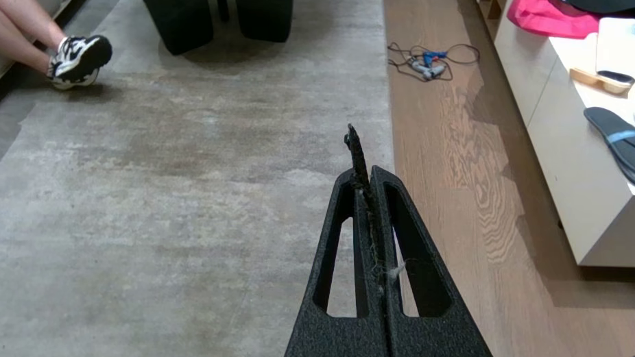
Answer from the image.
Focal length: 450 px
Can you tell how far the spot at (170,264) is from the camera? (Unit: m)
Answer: 1.32
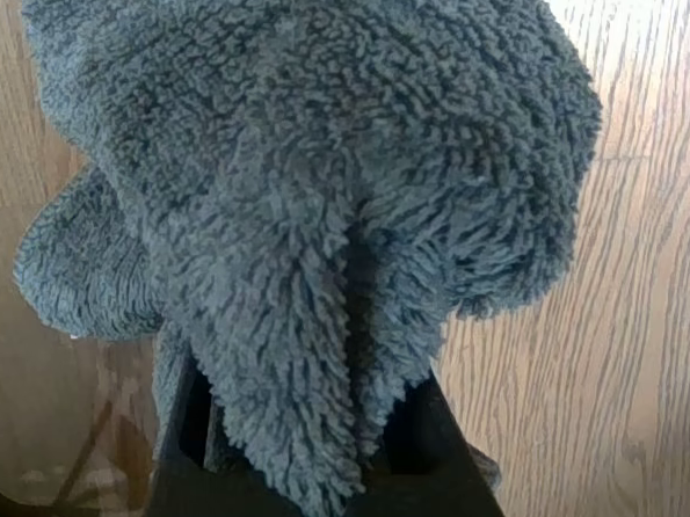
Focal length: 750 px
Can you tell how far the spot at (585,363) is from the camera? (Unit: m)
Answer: 0.55
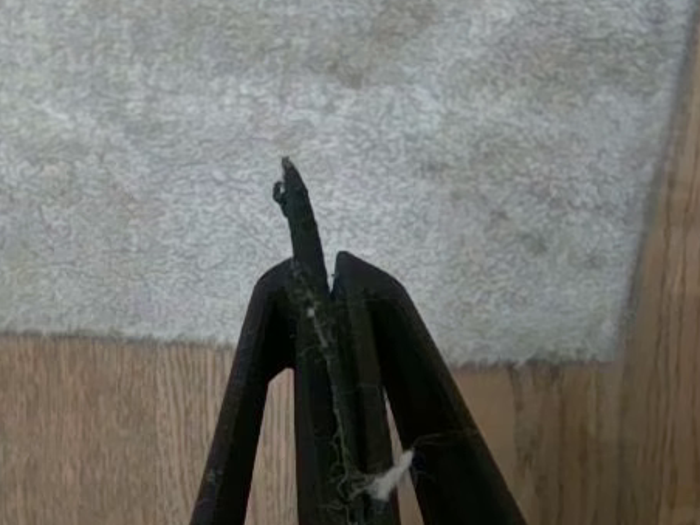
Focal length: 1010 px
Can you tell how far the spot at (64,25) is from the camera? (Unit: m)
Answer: 0.45
